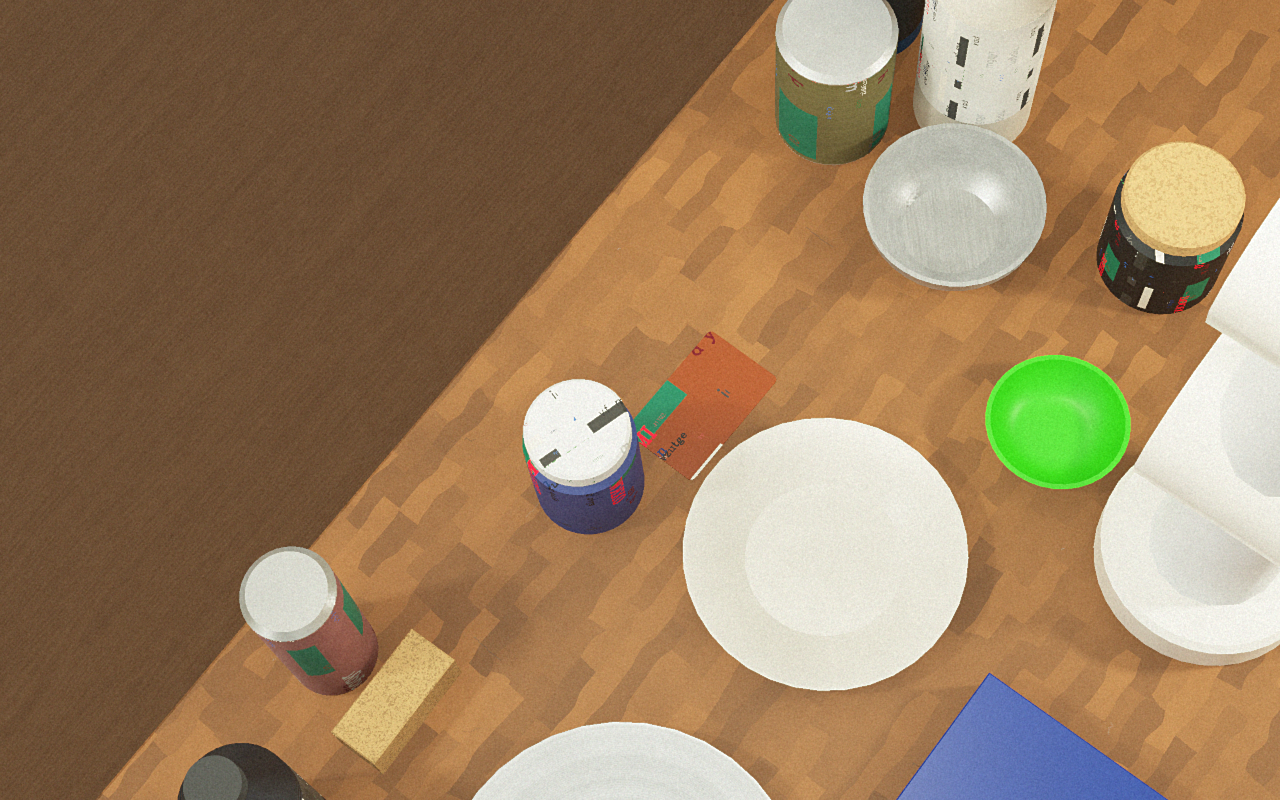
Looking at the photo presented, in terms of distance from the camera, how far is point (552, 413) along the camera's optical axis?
3.792 feet

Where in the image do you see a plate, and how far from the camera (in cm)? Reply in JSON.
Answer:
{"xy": [825, 554], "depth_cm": 121.6}

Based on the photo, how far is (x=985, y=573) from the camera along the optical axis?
3.969ft

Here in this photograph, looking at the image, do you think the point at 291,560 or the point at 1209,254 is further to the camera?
the point at 1209,254

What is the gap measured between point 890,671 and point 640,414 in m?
0.224

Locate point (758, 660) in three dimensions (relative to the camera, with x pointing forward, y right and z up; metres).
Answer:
(1.180, 0.069, -0.151)

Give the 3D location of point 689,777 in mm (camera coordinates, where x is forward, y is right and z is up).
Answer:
(1161, 28, -216)

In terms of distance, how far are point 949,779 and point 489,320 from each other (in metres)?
1.166

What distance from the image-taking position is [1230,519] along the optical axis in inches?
39.70

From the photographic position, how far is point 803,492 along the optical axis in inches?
48.45

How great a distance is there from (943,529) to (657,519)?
17.2 cm

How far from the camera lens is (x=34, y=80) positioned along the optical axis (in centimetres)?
235.9

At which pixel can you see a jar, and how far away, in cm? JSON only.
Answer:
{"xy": [1171, 227], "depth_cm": 118.0}

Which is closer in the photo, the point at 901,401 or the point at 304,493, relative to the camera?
the point at 901,401

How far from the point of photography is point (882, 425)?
1248 mm

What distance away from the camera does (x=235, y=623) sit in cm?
210.4

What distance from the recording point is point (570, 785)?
1.167m

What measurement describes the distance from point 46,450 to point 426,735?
44.39 inches

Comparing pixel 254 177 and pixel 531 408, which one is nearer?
pixel 531 408
